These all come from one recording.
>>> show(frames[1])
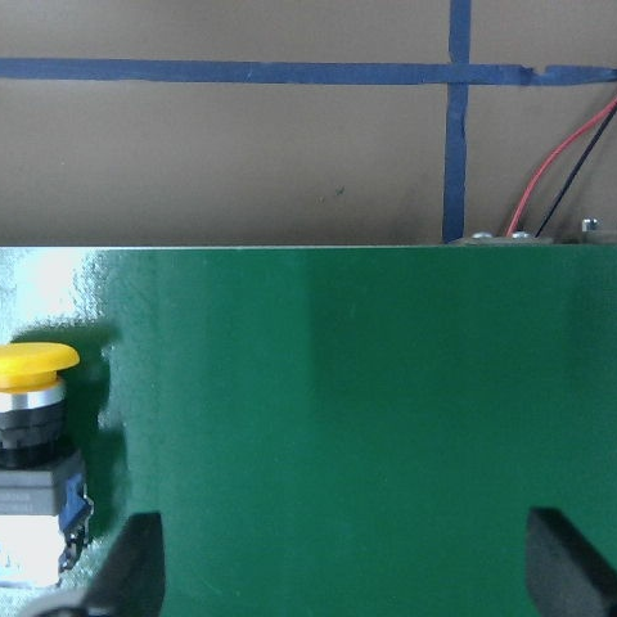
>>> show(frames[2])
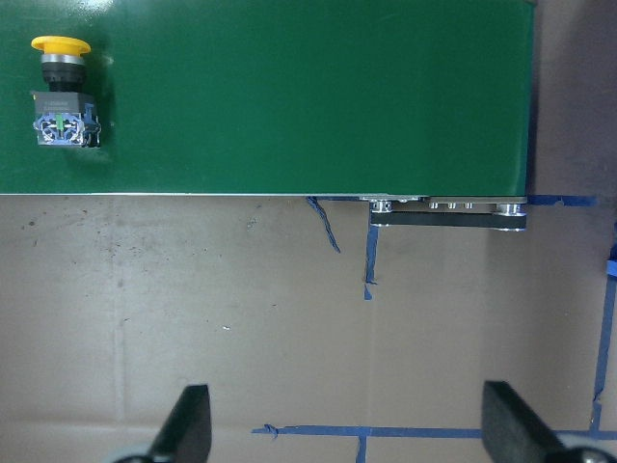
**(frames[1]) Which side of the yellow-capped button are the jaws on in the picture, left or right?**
right

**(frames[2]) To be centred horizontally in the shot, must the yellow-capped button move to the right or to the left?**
right

